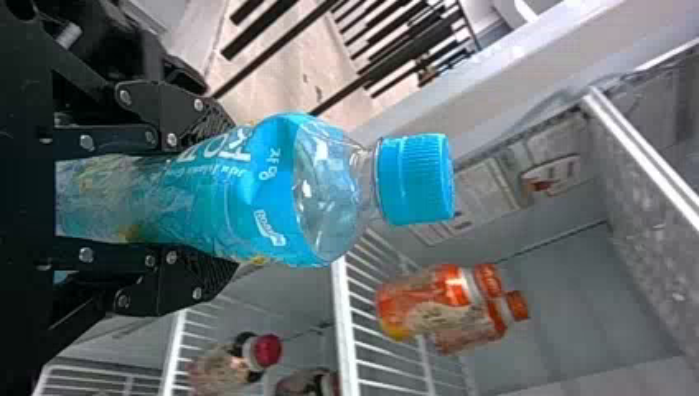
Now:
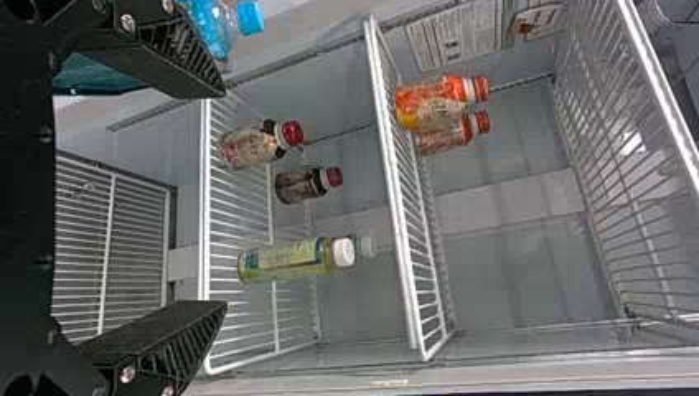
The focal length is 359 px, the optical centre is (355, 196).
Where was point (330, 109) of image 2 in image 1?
hidden
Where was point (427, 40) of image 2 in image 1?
hidden
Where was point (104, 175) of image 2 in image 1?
[121, 378]
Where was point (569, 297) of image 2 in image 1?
out of view
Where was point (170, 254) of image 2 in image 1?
out of view
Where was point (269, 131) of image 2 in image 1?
[237, 353]
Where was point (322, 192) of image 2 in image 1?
out of view
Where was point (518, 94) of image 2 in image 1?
[568, 248]
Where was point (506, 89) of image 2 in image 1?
[550, 244]
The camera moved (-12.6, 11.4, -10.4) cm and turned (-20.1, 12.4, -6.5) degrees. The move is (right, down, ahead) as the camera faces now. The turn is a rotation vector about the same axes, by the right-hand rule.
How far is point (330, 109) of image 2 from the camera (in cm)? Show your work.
In image 1: hidden, so can't triangulate
Depth by eye ≈ 74.3 cm
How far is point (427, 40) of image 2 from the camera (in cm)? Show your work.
In image 1: hidden, so can't triangulate
Depth by eye ≈ 57.6 cm
